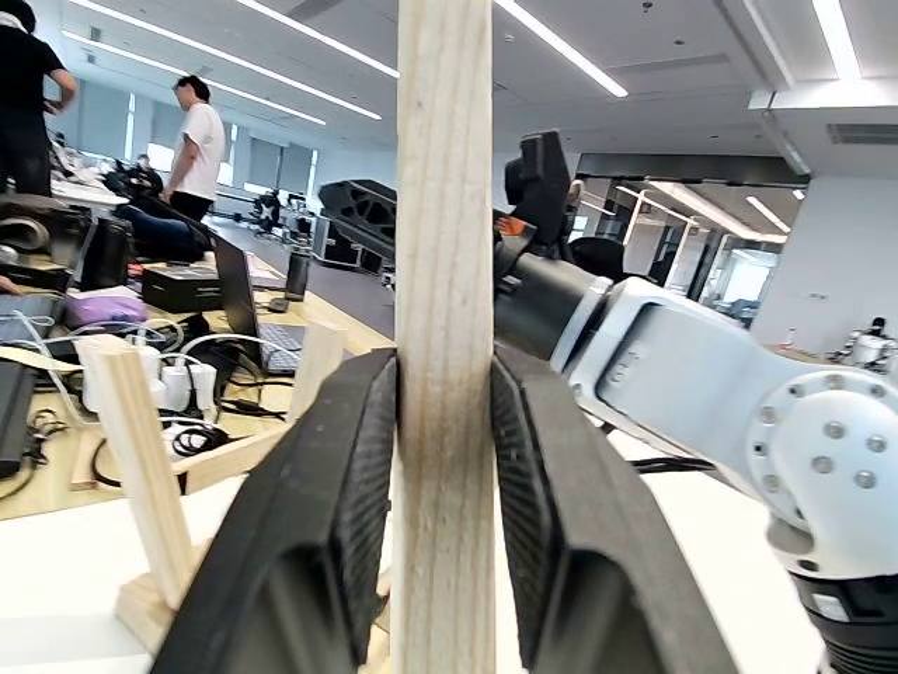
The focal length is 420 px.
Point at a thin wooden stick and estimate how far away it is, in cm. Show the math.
Pixel: (444, 631)
Opposite edges: (397, 337), (491, 337)
Apparent span = 491 - 397 = 94 px
Physical span: about 2.0 cm
Distance from the camera = focal length * physical span / apparent span = 420 * 2.0 / 94 = 8.9 cm
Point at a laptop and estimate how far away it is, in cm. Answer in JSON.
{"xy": [275, 357], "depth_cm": 93.2}
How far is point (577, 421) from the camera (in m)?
0.066
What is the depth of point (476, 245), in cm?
9.1
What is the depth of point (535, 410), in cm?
6.7
